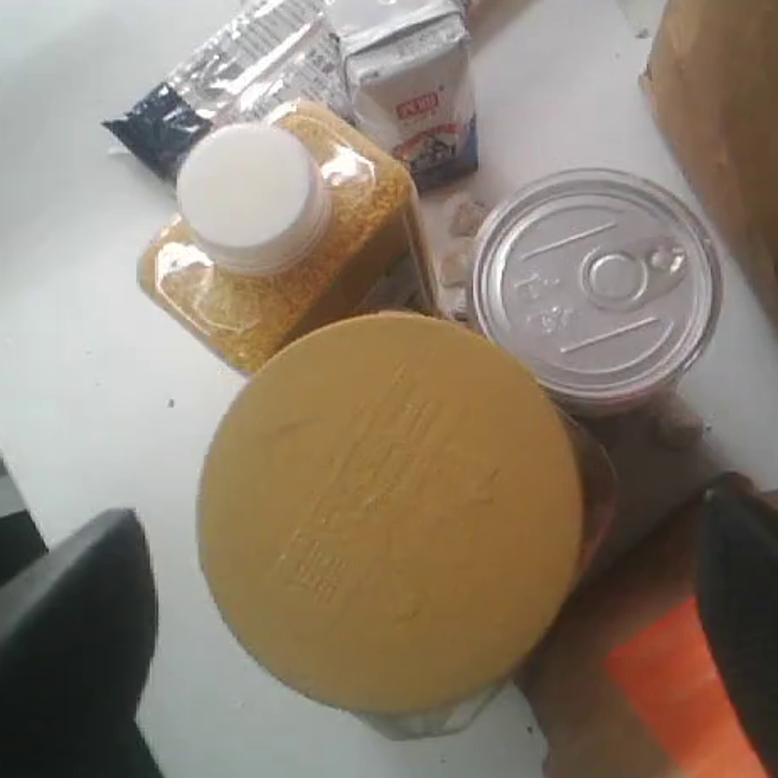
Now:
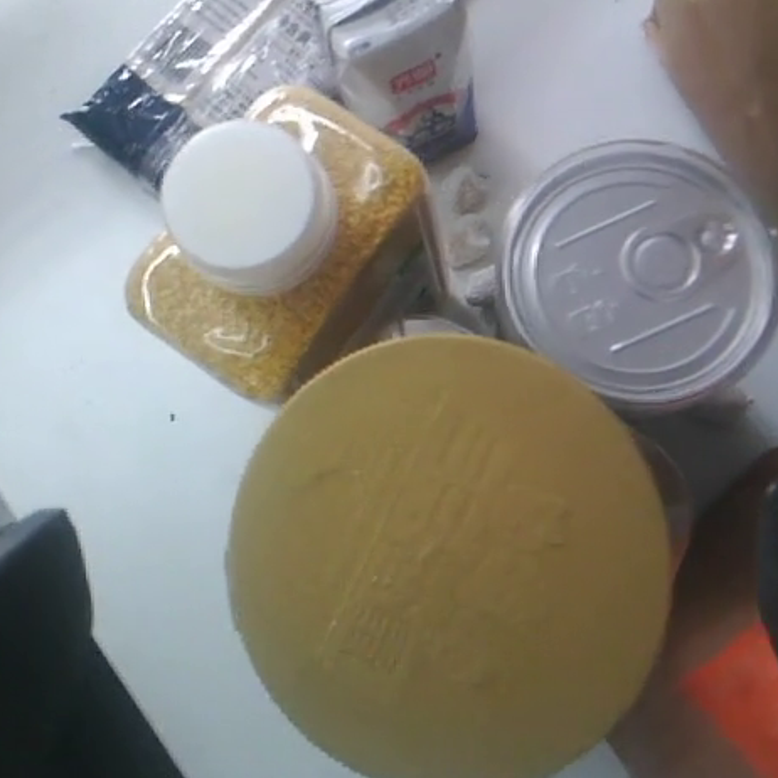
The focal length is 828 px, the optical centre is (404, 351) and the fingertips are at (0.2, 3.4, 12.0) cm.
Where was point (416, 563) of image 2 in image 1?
[361, 509]
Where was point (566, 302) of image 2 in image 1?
[526, 306]
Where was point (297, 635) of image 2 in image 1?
[250, 565]
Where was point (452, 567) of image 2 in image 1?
[391, 515]
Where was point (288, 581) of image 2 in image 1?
[247, 518]
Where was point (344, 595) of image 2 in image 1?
[294, 533]
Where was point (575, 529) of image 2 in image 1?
[501, 489]
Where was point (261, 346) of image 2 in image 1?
[251, 322]
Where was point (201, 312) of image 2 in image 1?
[202, 289]
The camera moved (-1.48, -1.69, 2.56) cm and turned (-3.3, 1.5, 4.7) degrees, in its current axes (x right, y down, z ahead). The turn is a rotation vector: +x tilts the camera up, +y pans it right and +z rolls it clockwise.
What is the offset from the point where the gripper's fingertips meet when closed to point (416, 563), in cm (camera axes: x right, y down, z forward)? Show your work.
In image 1: (361, 509)
Lens distortion: small
Corrected for the turn = (361, 509) rotated by (3.3, -1.5, -4.7) degrees = (351, 464)
Shift in y = 464 − 563 = -99 px
Pixels from centre = 464 − 351 = 113 px
Depth = (focal length × move down − pixels from centre × move ahead) ÷ shift = (828 × (-1.69) − 113 × 2.56) ÷ (-99) = (-1399.32 − 289.28) ÷ (-99) = -1688.6 ÷ (-99) = 17.1 cm
Right of the camera = (x − centre x) × depth ÷ focal length = (416 − 404) × 17.1 ÷ 828 = 0.2 cm
Down from the camera = (y − centre y) × depth ÷ focal length = (563 − 351) × 17.1 ÷ 828 = 4.4 cm
From the fingertips = (right, down, depth) − fingertips = (0.2, 4.4, 17.1) − (0.2, 3.4, 12.0) = (0.0, 1.0, 5.1) cm
Between the fingers? no
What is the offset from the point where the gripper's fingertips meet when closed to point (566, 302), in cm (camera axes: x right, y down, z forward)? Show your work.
In image 1: (526, 306)
Lens distortion: small
Corrected for the turn = (526, 306) rotated by (3.3, -1.5, -4.7) degrees = (498, 249)
Shift in x = 498 − 566 = -68 px
Pixels from centre = 498 − 404 = 94 px
Depth = (focal length × move right − pixels from centre × move ahead) ÷ shift = (828 × (-1.48) − 94 × 2.56) ÷ (-68) = (-1225.44 − 240.64) ÷ (-68) = -1466.08 ÷ (-68) = 21.6 cm
Right of the camera = (x − centre x) × depth ÷ focal length = (566 − 404) × 21.6 ÷ 828 = 4.2 cm
Down from the camera = (y − centre y) × depth ÷ focal length = (302 − 351) × 21.6 ÷ 828 = -1.3 cm
From the fingertips = (right, down, depth) − fingertips = (4.2, -1.3, 21.6) − (0.2, 3.4, 12.0) = (4.0, -4.7, 9.6) cm
Between the fingers? no
